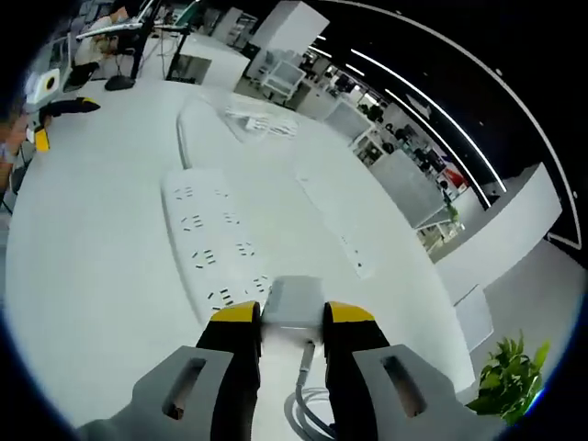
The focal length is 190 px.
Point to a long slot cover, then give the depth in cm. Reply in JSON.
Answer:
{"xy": [335, 213], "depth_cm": 42.7}

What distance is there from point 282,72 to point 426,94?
8.955 ft

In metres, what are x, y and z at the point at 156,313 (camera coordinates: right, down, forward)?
(-0.130, 0.089, 0.135)

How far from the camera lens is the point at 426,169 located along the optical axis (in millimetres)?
3106

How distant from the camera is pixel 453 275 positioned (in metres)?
1.74

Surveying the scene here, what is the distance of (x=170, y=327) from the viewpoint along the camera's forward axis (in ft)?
0.45

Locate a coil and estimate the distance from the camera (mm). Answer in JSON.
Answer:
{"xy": [260, 123], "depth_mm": 454}

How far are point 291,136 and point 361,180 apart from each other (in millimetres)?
314

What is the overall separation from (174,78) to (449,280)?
4.07 m

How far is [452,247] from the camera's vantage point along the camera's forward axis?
1875mm

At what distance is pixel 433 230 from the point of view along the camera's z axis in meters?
1.99

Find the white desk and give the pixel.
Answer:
[101,276]

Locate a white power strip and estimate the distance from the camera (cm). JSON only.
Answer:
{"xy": [217, 246], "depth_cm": 18.8}

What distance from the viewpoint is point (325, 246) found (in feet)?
1.10

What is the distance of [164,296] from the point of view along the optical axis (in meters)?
0.15

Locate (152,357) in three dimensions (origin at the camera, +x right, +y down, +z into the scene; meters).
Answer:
(-0.127, 0.125, 0.107)

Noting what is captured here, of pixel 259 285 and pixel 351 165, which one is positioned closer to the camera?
pixel 259 285

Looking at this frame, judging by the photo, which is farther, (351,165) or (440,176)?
(440,176)

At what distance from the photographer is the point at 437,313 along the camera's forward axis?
1.517ft

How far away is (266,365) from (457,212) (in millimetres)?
4037

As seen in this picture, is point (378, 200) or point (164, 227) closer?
point (164, 227)

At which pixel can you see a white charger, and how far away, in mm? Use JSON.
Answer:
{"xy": [292, 296], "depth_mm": 106}
